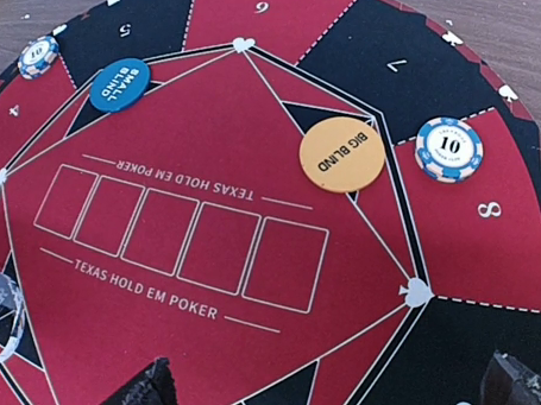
Looking at the image, how far left or right of the fingertips is the smooth blue button? Reply in plain English.
About 14.7 cm to the left.
find the forward offset of the smooth blue button from the fingertips along the gripper's axis
Reply in plain English.
About 20.0 cm.
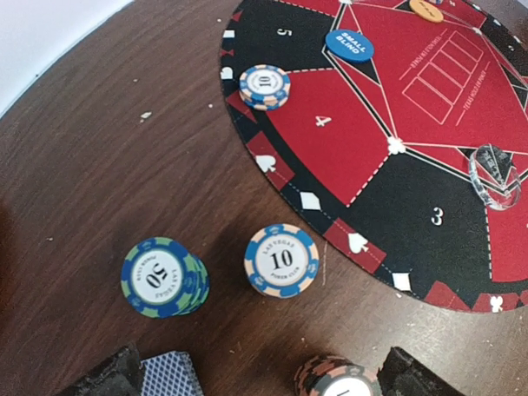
Looking at the image, how far left or right of the fingertips is the blue button? Reply in plain English.
About 8.4 cm to the right.
find the forward offset of the blue button from the fingertips along the gripper's axis
Reply in plain English.
About 22.4 cm.
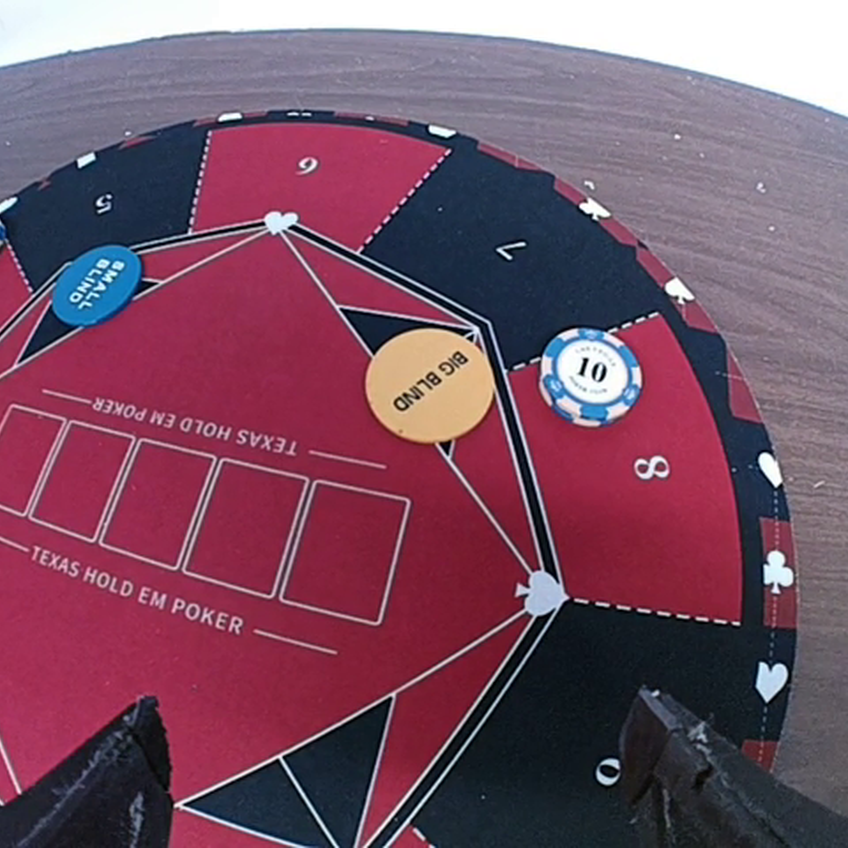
Looking at the image, how far left or right of the fingertips is the smooth blue button? Reply in plain English.
About 14.4 cm to the left.
find the forward offset of the smooth blue button from the fingertips along the gripper's axis
Reply in plain English.
About 20.1 cm.
